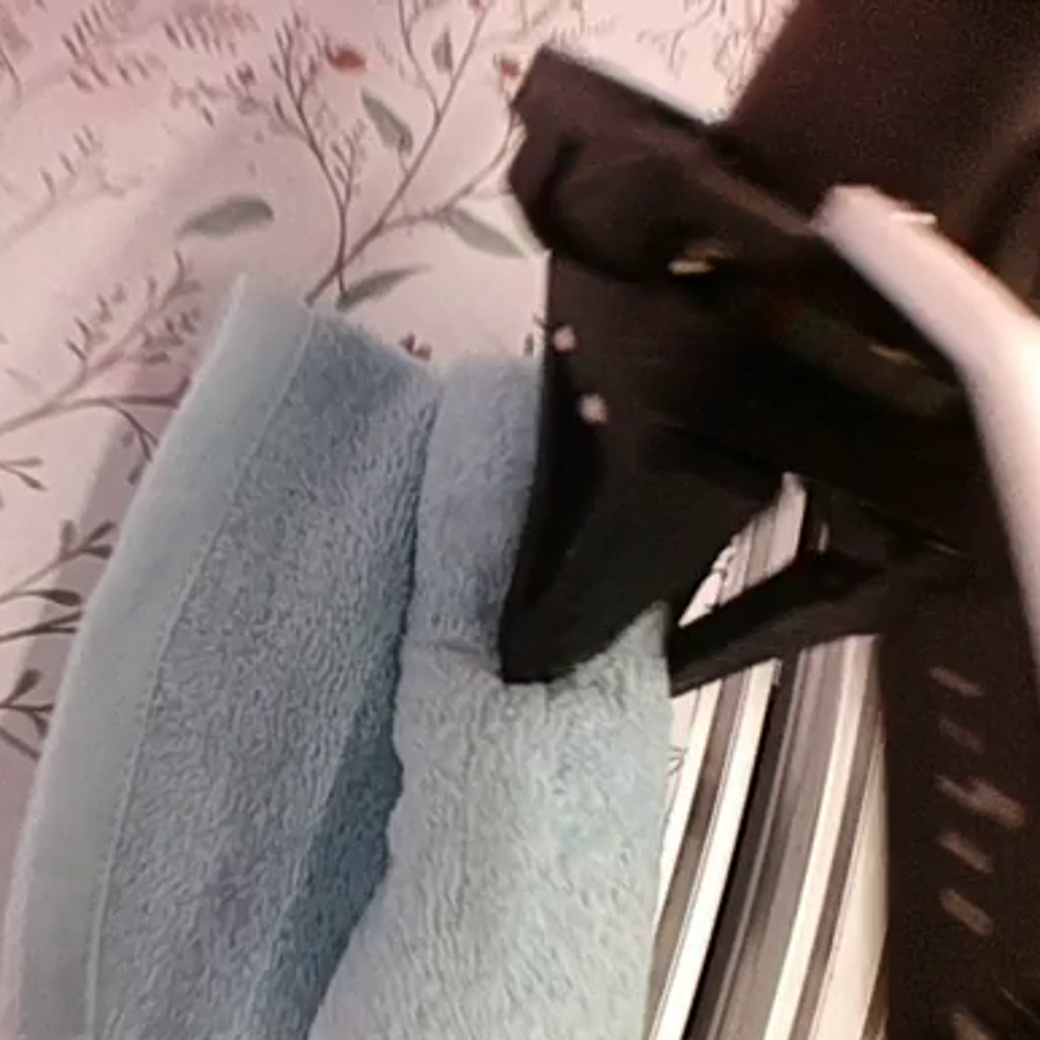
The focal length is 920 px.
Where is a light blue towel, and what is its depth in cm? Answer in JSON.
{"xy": [268, 707], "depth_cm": 16.7}
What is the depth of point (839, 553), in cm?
12.7
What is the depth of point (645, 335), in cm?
9.5
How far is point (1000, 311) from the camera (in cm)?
7.2
